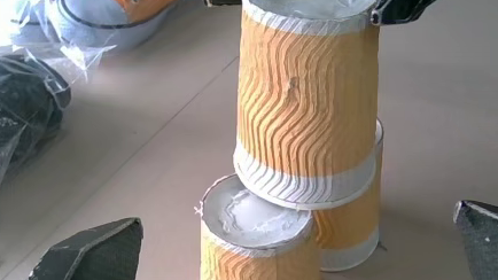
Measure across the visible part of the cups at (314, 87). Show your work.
True size ≈ 6.0 cm
Endpoints: (239, 85), (376, 90)
Size in the image = √((376 − 239)² + (90 − 85)²) = 137 px
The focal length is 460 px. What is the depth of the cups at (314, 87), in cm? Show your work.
Depth = focal length × true size ÷ size in the image = 460 × 6.0 ÷ 137 = 20.1 cm
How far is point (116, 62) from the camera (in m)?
0.486
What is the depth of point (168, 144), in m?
0.384
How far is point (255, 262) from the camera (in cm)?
20.4
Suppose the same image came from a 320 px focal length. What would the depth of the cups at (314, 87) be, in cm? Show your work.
Depth = focal length × true size ÷ size in the image = 320 × 6.0 ÷ 137 = 14.0 cm
